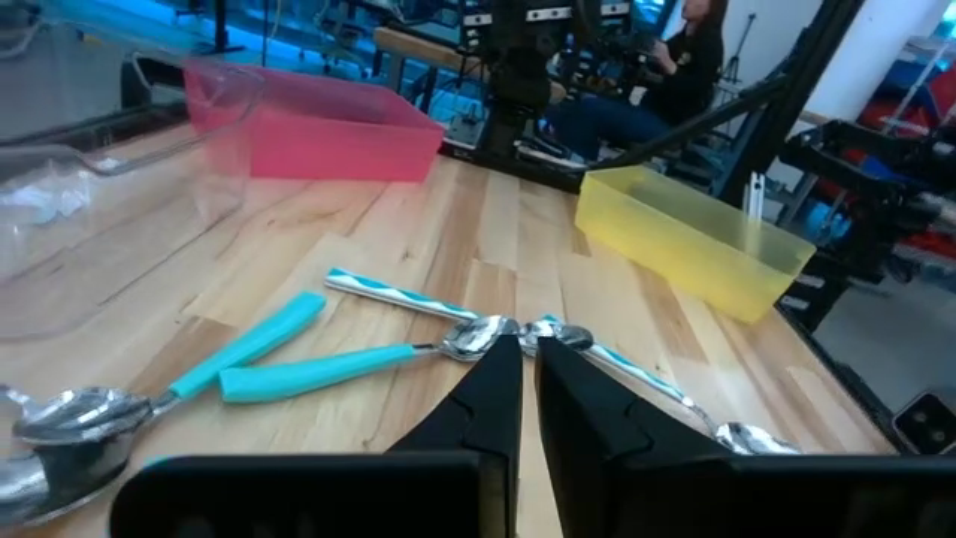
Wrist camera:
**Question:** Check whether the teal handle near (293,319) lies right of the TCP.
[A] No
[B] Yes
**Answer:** [A]

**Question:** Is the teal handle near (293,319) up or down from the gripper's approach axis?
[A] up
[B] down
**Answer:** [B]

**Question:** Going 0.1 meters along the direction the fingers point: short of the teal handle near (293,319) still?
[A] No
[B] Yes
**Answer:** [B]

